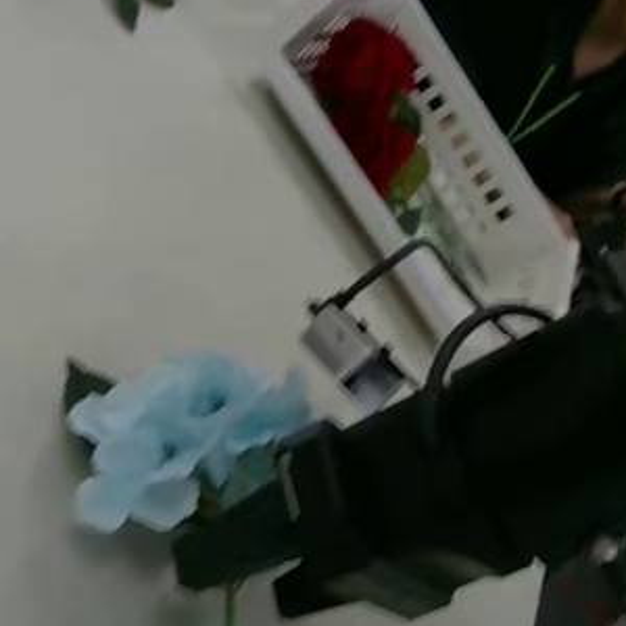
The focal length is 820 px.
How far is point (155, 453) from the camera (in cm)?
36.3
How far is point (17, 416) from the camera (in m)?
0.37
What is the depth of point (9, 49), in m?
0.49
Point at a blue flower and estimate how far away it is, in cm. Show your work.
Location: (176, 437)
Edges: (155, 367), (208, 496)
Apparent size = √((208 − 155)² + (496 − 367)²) = 139 px
True size ≈ 6.5 cm
Distance from the camera = focal length × true size / apparent size = 820 × 6.5 / 139 = 38.3 cm
